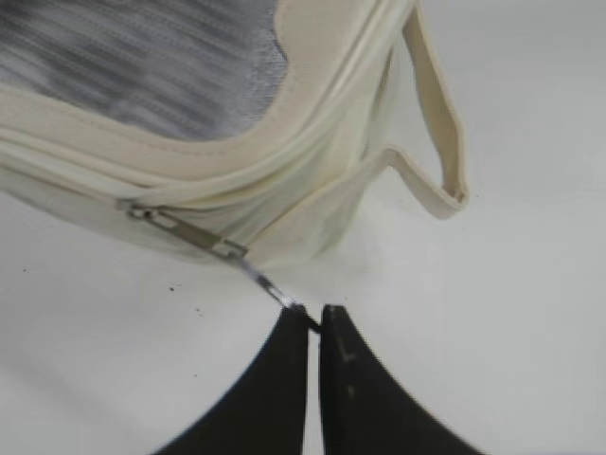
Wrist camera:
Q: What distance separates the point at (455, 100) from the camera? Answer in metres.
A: approx. 0.255 m
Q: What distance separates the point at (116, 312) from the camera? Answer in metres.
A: approx. 0.243 m
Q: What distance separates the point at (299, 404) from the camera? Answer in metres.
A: approx. 0.079 m
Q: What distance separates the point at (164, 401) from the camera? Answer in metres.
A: approx. 0.228 m
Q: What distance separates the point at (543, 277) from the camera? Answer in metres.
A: approx. 0.220 m
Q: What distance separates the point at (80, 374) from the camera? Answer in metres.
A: approx. 0.235 m
